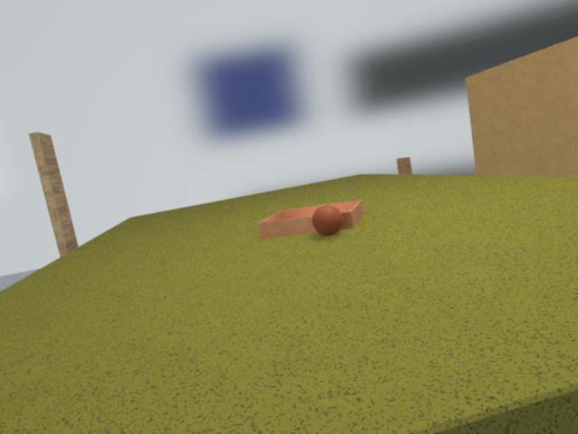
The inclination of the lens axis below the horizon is 8 deg.
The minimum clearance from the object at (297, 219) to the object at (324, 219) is 0.012m.
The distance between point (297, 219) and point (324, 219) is 0.086m.
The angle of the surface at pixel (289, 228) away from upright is 0 deg.
